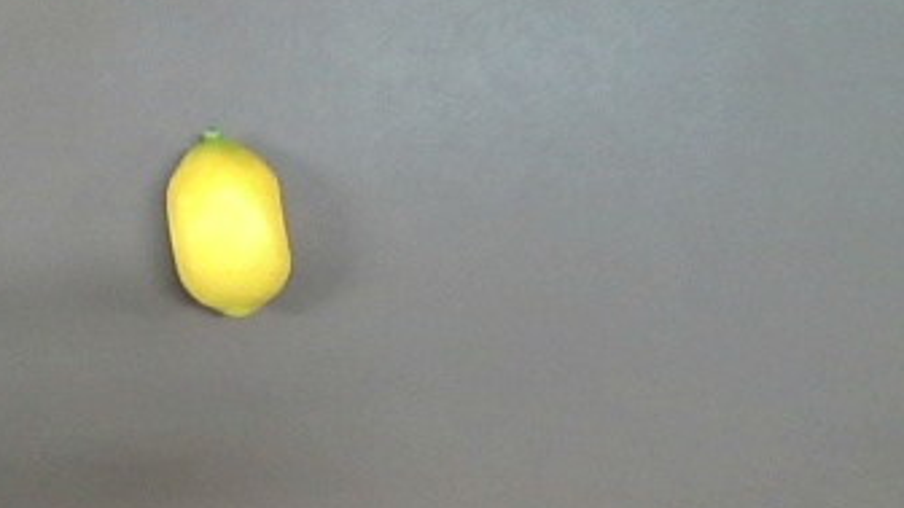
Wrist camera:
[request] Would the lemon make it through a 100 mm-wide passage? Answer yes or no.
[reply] Yes
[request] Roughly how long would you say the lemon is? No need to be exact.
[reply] 92 mm
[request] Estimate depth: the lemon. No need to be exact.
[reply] 498 mm
